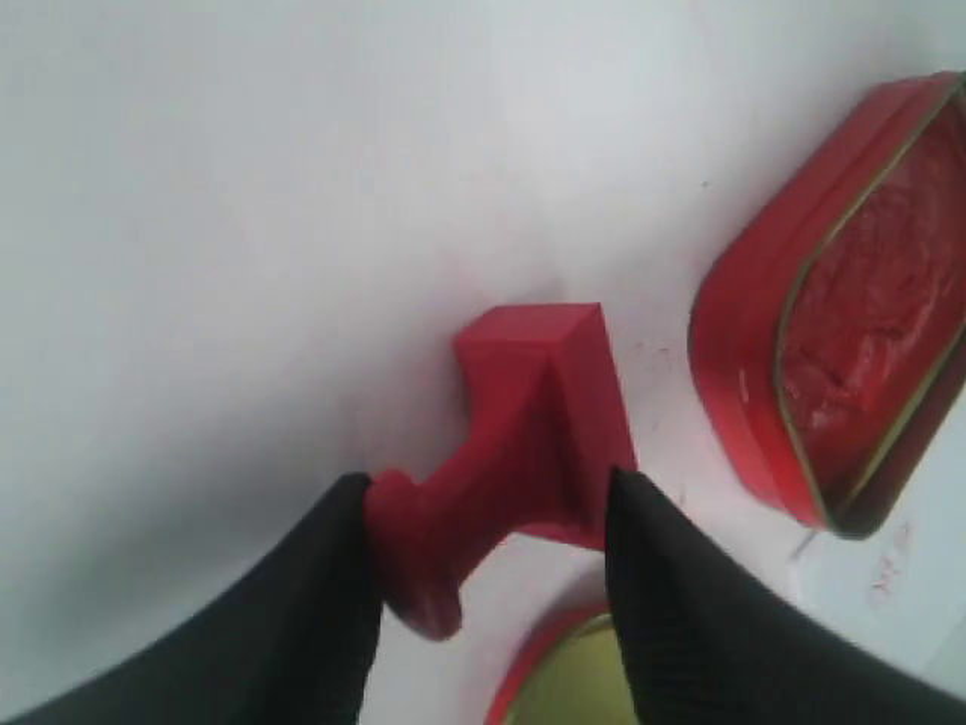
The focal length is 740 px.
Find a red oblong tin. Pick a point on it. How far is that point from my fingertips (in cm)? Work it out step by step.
Where the fingertips would meet: pixel (490, 527), depth ≈ 12.0 cm
Red oblong tin: pixel (826, 404), depth ≈ 20.4 cm
Forward = object depth − fingertip depth = 20.4 − 12.0 = 8.4 cm
Right of the fingertips ≈ 9.3 cm
Down from the fingertips ≈ -1.1 cm
Distance = √(forward² + right² + down²) = √(8.4² + 9.3² + (-1.1)²) = 12.6 cm
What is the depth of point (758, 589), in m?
0.083
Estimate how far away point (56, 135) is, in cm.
10.0
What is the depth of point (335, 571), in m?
0.090
